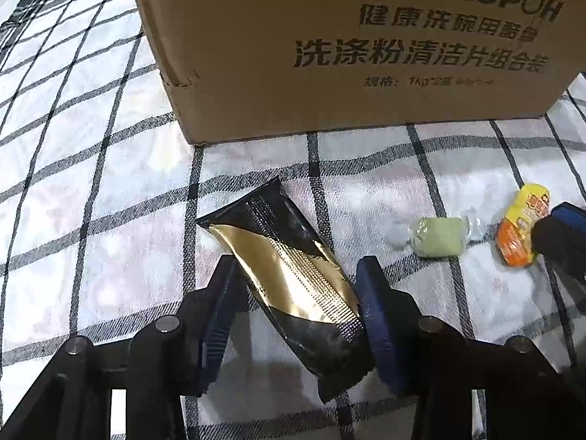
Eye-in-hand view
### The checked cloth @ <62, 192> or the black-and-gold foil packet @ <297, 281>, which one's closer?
the black-and-gold foil packet

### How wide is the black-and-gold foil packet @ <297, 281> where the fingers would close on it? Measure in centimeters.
3.3 centimeters

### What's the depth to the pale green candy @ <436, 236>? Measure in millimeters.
127 millimeters

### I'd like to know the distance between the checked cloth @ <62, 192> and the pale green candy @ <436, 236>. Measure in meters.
0.190 meters

